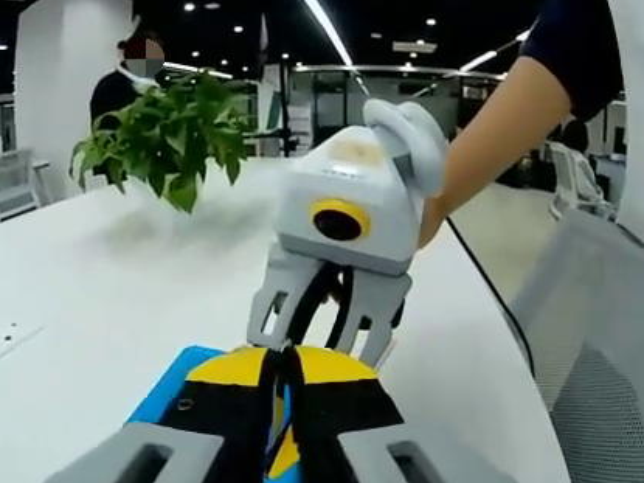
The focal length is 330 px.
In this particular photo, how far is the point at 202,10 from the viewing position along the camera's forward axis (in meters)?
3.43

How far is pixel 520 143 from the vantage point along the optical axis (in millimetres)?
236

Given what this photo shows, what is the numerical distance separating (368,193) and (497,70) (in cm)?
639.7

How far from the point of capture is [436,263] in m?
0.54

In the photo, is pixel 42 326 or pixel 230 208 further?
pixel 230 208

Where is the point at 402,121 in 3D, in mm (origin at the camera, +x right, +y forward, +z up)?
(39, 144, 55)

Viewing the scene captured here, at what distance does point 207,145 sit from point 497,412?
0.60 meters

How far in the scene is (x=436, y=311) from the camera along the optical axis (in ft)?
1.33

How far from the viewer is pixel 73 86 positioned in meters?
2.16

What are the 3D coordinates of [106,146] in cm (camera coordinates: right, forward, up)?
(-41.2, 51.1, 17.4)

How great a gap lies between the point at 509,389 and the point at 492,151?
22.5 centimetres

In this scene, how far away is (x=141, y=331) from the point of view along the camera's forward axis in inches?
13.11

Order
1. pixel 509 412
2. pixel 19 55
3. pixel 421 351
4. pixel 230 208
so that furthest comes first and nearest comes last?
1. pixel 19 55
2. pixel 230 208
3. pixel 421 351
4. pixel 509 412

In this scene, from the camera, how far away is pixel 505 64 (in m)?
4.64

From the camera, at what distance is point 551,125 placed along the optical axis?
0.23 meters

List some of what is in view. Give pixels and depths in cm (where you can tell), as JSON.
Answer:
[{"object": "green plant", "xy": [165, 137], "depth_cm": 49.4}, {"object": "container", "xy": [160, 399]}]

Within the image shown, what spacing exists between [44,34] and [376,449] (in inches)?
148.93

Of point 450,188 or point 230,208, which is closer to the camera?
point 450,188
